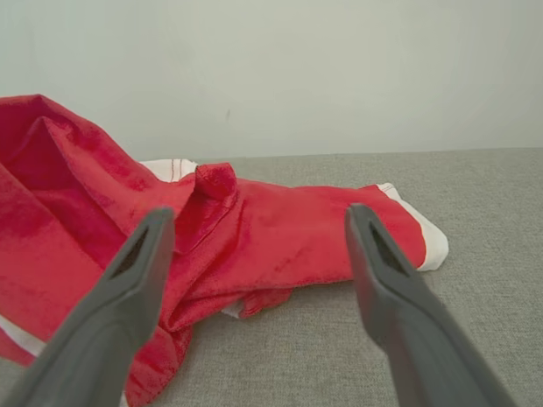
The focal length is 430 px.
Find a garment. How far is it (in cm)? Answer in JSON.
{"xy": [64, 228], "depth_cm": 20.6}
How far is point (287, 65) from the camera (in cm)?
58.2
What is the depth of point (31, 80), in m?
0.630
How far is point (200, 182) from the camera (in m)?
0.250
